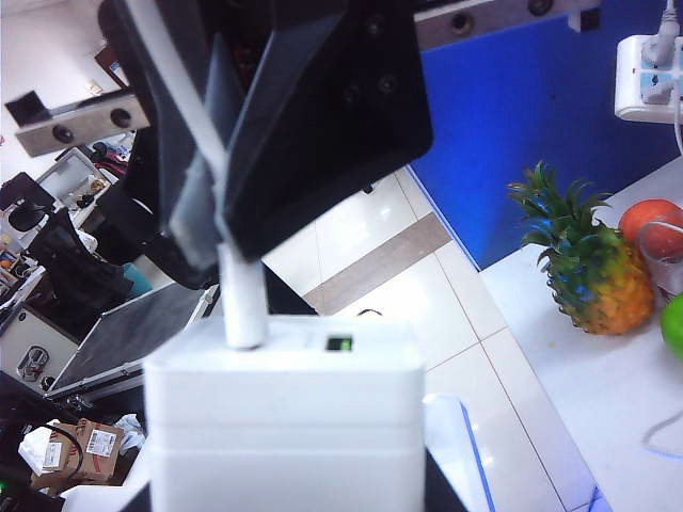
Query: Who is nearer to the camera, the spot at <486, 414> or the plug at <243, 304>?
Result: It looks like the plug at <243, 304> is nearer.
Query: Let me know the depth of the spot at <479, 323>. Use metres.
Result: Roughly 1.707 m.
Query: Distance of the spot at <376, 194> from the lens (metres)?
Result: Somewhere near 2.870 m.
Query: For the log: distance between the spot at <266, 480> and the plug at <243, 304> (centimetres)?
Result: Around 2.9 cm.
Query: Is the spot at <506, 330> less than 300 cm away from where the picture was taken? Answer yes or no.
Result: Yes.
